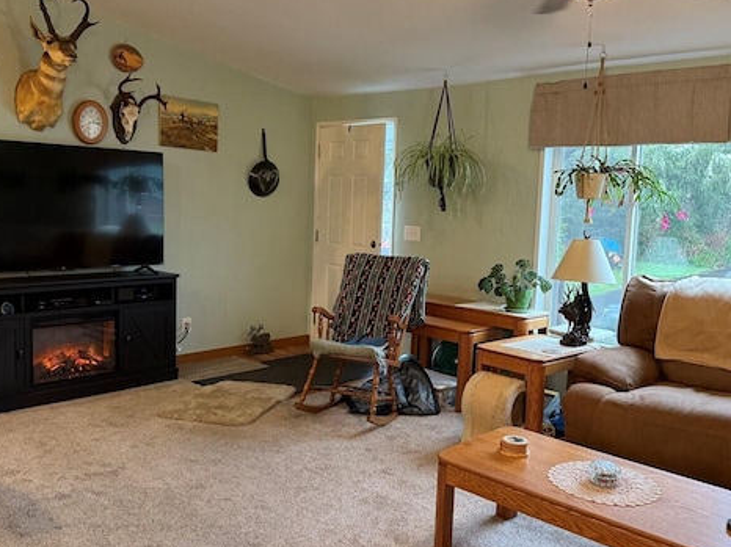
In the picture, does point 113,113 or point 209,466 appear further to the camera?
point 113,113

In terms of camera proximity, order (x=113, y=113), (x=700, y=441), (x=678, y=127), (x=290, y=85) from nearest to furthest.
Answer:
(x=700, y=441)
(x=678, y=127)
(x=113, y=113)
(x=290, y=85)

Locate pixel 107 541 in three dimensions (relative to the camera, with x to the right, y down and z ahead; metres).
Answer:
(-0.99, 1.03, 2.63)

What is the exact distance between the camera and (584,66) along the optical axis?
4.22m

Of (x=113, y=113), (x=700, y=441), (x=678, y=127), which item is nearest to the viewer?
(x=700, y=441)

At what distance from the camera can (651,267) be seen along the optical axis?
4136 mm

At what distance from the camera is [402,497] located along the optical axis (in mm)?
3056

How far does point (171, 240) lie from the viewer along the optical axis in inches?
204

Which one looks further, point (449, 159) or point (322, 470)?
point (449, 159)

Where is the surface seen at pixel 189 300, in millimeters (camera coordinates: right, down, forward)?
(-1388, 207, 5336)

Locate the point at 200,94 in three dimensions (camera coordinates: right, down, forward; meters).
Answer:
(-1.28, -1.39, 5.22)

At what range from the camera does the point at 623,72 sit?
4.07m

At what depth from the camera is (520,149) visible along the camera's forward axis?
4654 mm

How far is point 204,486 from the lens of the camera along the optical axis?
123 inches

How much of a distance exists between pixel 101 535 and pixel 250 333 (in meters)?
3.16

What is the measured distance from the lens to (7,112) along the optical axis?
429cm

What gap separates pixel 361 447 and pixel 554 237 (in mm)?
1986

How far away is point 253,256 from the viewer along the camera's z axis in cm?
575

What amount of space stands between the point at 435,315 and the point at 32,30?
318 cm

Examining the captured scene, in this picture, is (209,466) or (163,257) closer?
(209,466)

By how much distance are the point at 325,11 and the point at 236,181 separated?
1980mm

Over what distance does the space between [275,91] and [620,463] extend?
430cm

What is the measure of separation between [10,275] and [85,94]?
1.32 m
